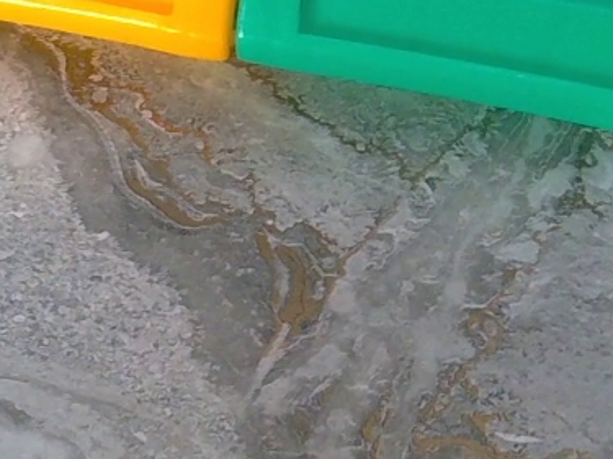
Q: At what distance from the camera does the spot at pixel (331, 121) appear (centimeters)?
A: about 19.6 cm
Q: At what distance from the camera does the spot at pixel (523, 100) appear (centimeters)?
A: about 16.7 cm
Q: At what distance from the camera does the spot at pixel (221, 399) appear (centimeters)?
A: about 16.3 cm
